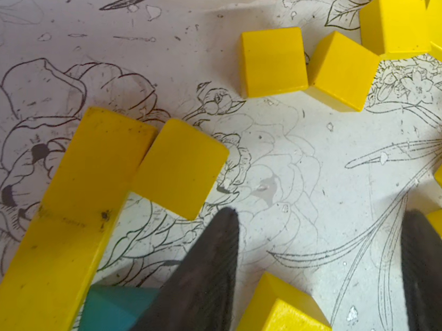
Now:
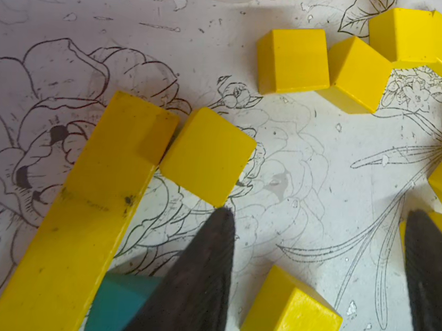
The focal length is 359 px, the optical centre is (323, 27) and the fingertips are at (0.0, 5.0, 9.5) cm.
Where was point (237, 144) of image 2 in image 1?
[207, 154]
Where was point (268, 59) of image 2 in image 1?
[242, 63]
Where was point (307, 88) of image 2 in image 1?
[290, 89]
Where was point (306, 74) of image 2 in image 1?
[281, 75]
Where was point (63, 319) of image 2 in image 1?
out of view
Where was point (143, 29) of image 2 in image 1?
[118, 42]
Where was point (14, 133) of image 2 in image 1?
out of view
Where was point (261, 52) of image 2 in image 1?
[239, 56]
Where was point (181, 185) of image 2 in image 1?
[151, 199]
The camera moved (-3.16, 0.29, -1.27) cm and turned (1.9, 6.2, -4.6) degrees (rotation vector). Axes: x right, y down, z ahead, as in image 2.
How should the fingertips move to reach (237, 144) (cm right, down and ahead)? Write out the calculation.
Same point in image 1: (207, 154)
Lens distortion: small
Without the rotation = (207, 154) rotated by (-1.9, -6.2, 4.6) degrees = (150, 162)
Disparity in x = 150 - 237 = -87 px
Pixels from centre = 150 - 323 = -173 px
Depth = (focal length * move right - pixels from centre * move ahead) / disparity = (359 * (-3.16) - (-173) * (-1.27)) / (-87) = (-1134.44 - 219.71) / (-87) = -1354.15 / (-87) = 15.6 cm
Right of the camera ≈ -3.7 cm
Down from the camera ≈ 4.7 cm
Offset = (right, down, depth) - fingertips = (-3.7, 4.7, 15.6) - (0.0, 5.0, 9.5) = (-3.7, -0.3, 6.1) cm
Is that point where the fingertips would close? no
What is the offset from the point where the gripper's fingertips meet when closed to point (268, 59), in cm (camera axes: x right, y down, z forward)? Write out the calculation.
Same point in image 1: (242, 63)
Lens distortion: small
Without the rotation = (242, 63) rotated by (-1.9, -6.2, 4.6) degrees = (196, 68)
Disparity in x = 196 - 268 = -72 px
Pixels from centre = 196 - 323 = -127 px
Depth = (focal length * move right - pixels from centre * move ahead) / disparity = (359 * (-3.16) - (-127) * (-1.27)) / (-72) = (-1134.44 - 161.29) / (-72) = -1295.73 / (-72) = 18.0 cm
Right of the camera = (x - centre x) * depth / focal length = (268 - 323) * 18.0 / 359 = -2.8 cm
Down from the camera = (y - centre y) * depth / focal length = (59 - 27) * 18.0 / 359 = 1.6 cm
Offset = (right, down, depth) - fingertips = (-2.8, 1.6, 18.0) - (0.0, 5.0, 9.5) = (-2.8, -3.4, 8.5) cm
Is that point where the fingertips would close? no
